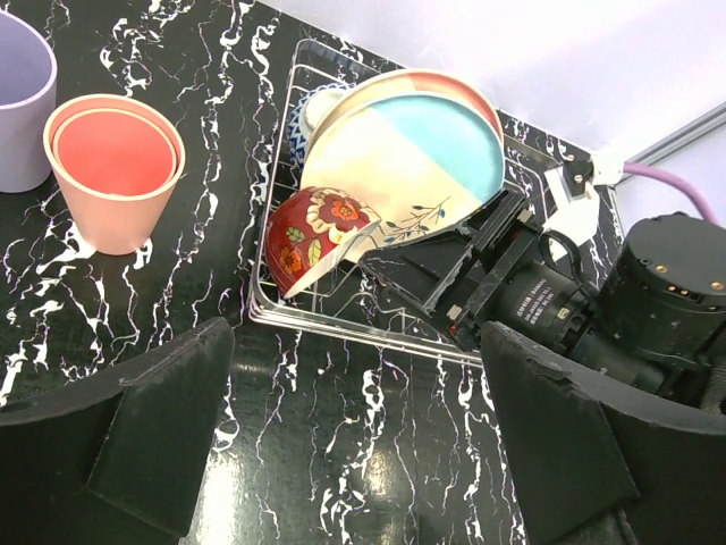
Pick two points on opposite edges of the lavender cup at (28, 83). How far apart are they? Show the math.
True size ~ 13.5 cm
Edge pixels: (28, 25), (28, 190)
Size in pixels = 190 - 25 = 165 px
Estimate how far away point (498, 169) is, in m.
0.430
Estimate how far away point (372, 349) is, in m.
0.498
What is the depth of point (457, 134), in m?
0.399
